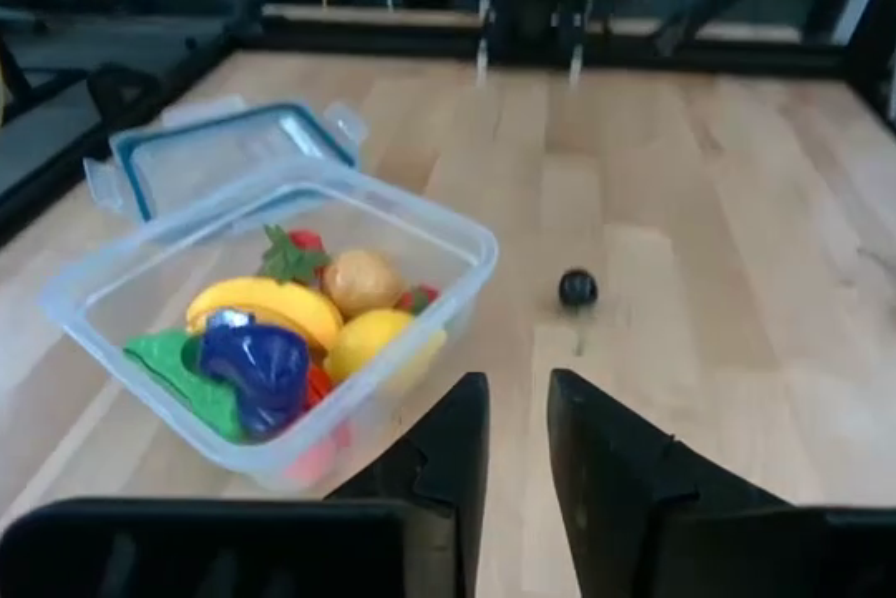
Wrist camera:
Input: What does the tupperware at pixel (297, 196) measure across? Use a full sentence.
Output: The width of the tupperware at pixel (297, 196) is 16.8 cm.
Input: what is distance between the dark cherry at pixel (578, 288) and the tupperware at pixel (297, 196)
Use a full sentence.
Output: From the dark cherry at pixel (578, 288) to the tupperware at pixel (297, 196) it is 19.9 cm.
Input: What distance is the tupperware at pixel (297, 196) from the camera at? Use a full sentence.
Output: Looking through the camera, the tupperware at pixel (297, 196) is about 37.1 cm away.
